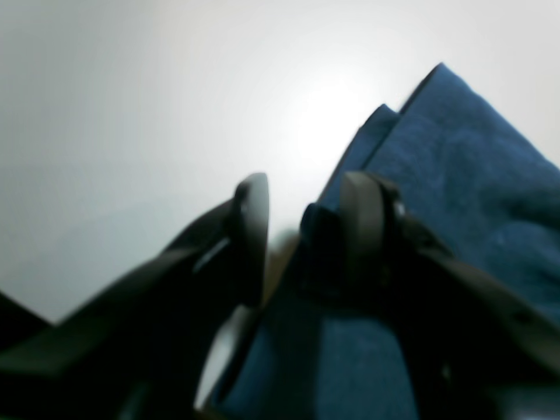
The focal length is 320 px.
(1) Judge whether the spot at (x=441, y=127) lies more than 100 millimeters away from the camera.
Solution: Yes.
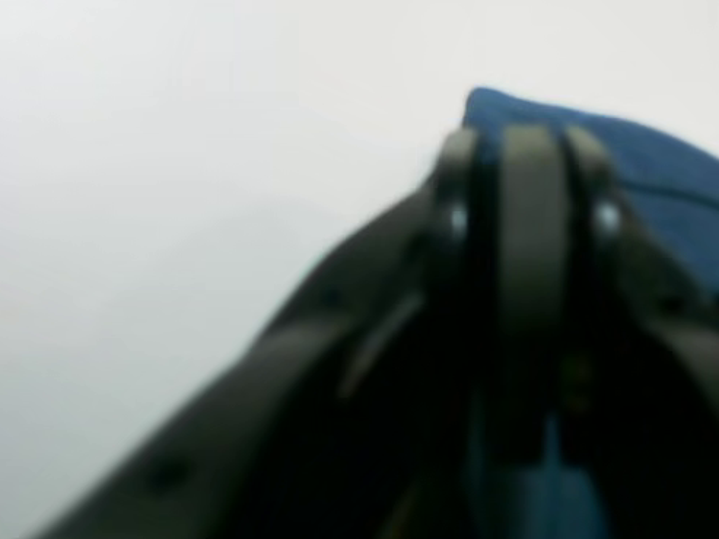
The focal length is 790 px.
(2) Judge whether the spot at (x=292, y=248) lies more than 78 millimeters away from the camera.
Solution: Yes.
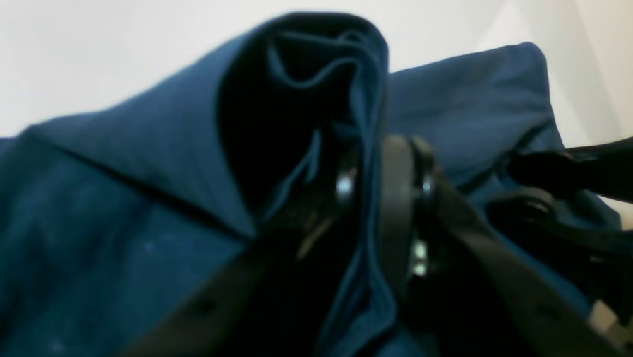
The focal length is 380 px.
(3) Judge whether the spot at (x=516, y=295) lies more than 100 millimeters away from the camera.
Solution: No.
